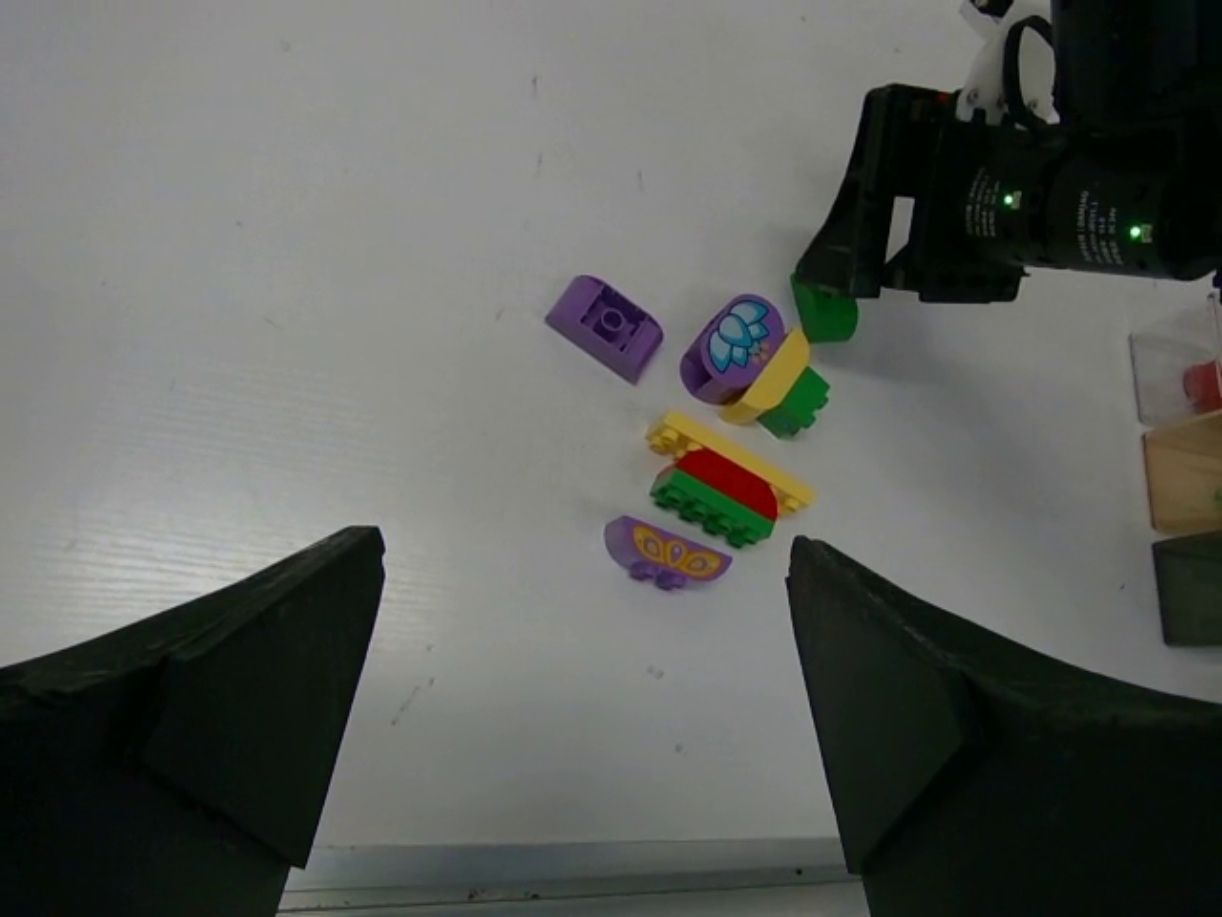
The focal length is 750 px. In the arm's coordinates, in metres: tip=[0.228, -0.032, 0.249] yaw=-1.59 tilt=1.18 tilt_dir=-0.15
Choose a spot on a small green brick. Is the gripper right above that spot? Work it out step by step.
Small green brick: pixel (800, 405)
Spot straight below the gripper: (449, 627)
Gap right in the image ≈ 0.185 m
Gap up in the image ≈ 0.128 m
Image right, in the arm's axes = (cos(yaw), sin(yaw)) = (cos(-1.59), sin(-1.59)) = (-0.019, -1.000)
Image up, in the arm's axes = (-sin(yaw), cos(yaw)) = (1.000, -0.019)
Move = gap right · image right + gap up · image up = 0.185 · (-0.019, -1.000) + 0.128 · (1.000, -0.019) = (0.124, -0.187) m
Target = tip + move = (0.228, -0.032) + (0.124, -0.187) = (0.352, -0.219) m
Length of the move = √(0.124² + (-0.187)²) = 0.224 m
Lined up (within 0.02 m)? 0.224 ≥ 0.02, so no
